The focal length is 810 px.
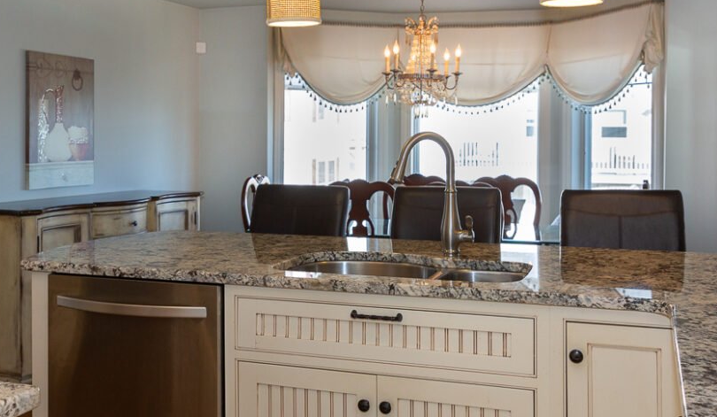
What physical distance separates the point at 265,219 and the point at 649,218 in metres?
1.49

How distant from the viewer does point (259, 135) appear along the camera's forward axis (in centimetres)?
630

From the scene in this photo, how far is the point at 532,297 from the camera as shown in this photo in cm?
191

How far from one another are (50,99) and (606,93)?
3.79 meters

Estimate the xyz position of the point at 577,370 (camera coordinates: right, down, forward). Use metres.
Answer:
(0.51, 0.37, 1.89)

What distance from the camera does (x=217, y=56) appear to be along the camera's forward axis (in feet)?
20.9

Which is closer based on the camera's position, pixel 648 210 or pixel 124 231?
pixel 648 210

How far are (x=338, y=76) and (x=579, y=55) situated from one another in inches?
72.1

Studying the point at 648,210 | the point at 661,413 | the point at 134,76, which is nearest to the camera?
the point at 661,413

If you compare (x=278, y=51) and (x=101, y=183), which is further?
(x=278, y=51)

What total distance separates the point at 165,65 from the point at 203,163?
88cm

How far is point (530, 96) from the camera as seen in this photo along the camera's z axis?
21.2ft

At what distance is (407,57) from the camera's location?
20.9 feet

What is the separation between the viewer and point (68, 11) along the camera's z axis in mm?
4964

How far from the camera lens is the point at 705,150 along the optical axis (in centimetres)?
518

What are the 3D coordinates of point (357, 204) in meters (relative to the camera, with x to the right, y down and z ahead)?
(-0.01, -0.02, 5.21)

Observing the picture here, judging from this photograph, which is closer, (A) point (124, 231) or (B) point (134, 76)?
(A) point (124, 231)

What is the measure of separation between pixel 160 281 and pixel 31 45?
3005mm

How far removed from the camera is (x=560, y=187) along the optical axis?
636 cm

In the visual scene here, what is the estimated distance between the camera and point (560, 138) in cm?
634

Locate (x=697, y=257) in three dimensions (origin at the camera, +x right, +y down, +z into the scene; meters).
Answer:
(1.03, 0.15, 2.49)

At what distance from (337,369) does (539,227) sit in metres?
3.91

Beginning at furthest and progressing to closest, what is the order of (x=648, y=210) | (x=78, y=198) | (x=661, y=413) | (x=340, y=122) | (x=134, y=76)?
(x=340, y=122), (x=134, y=76), (x=78, y=198), (x=648, y=210), (x=661, y=413)
